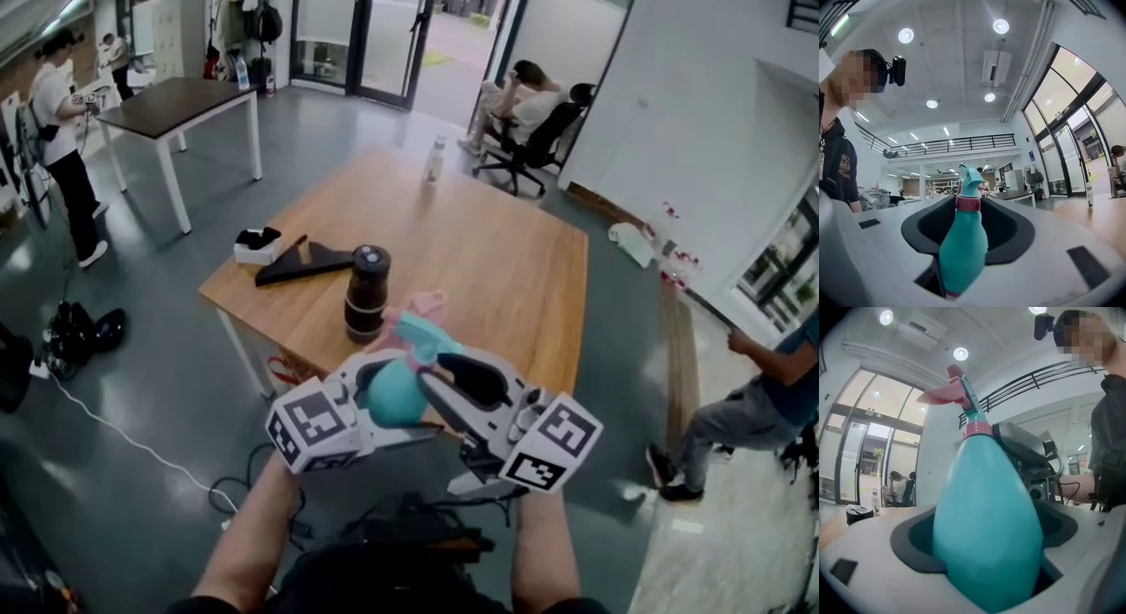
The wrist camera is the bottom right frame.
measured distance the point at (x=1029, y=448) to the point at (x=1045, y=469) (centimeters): 6.5
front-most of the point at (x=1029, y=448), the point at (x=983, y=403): point at (x=1029, y=448)
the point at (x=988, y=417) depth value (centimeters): 200.8
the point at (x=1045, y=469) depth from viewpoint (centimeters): 12.9
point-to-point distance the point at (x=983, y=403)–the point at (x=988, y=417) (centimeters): 67.0
